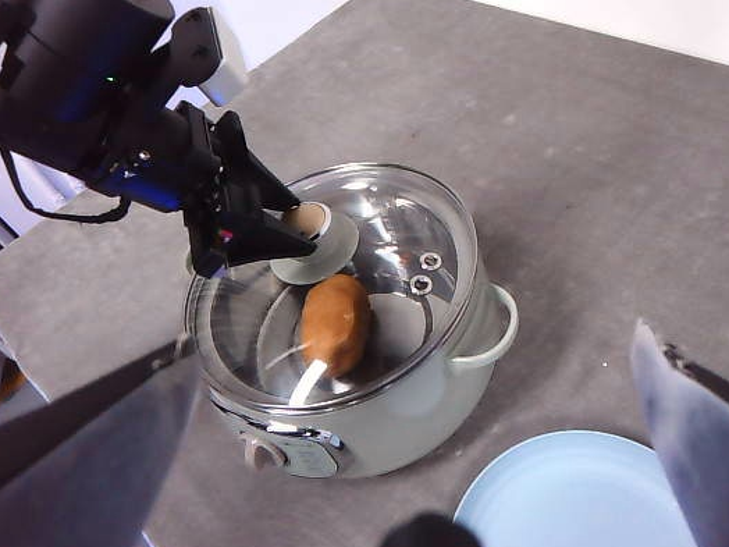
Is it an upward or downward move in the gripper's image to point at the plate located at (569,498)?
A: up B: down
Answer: B
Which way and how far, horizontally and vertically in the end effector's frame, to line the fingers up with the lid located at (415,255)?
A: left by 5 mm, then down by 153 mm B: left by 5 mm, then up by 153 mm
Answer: A
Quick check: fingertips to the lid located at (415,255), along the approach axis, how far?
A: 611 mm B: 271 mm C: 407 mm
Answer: C
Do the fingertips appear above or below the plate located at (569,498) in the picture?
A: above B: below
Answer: A
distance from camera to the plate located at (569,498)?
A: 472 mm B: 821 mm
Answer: A
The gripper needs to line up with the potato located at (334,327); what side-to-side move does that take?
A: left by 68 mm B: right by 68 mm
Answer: A
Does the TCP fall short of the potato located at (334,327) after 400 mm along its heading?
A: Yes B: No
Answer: B
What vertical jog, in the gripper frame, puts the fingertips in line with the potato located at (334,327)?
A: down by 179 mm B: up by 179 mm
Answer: A
